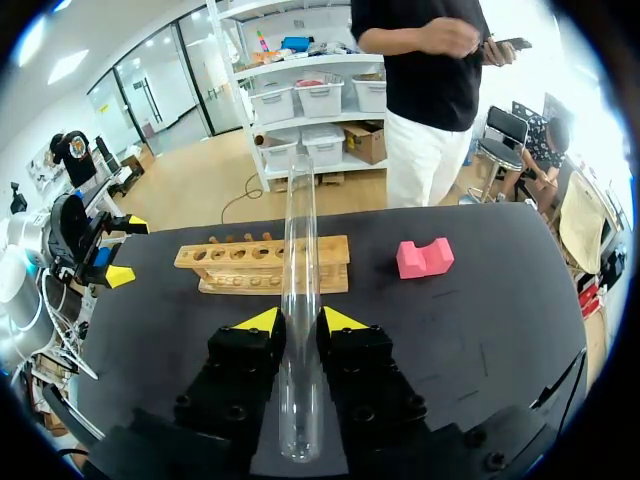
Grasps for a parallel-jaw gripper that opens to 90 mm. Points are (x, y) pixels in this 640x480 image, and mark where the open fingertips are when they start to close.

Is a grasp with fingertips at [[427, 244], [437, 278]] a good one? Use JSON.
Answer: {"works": true}

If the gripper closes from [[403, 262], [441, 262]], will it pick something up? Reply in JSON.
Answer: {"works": false, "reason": "too_narrow"}

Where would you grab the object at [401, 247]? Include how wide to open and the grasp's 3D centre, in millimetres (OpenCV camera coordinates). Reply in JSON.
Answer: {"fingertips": [[417, 246], [427, 280]], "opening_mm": 62, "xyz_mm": [177, 45, 287]}

